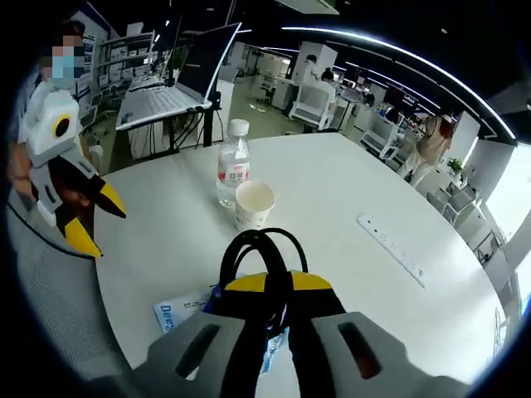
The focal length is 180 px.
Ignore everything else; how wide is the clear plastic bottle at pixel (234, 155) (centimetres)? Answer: 5.5
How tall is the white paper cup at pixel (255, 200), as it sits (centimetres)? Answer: 7.8
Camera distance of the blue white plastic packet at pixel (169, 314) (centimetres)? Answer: 16.3
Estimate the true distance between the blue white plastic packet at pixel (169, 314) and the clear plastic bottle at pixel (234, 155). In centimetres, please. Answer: 26.8
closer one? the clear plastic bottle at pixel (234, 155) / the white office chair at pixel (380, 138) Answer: clear plastic bottle
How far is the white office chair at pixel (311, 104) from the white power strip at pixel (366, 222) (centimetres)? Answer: 217.4
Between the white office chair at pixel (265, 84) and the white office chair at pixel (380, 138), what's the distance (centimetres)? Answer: 330.1
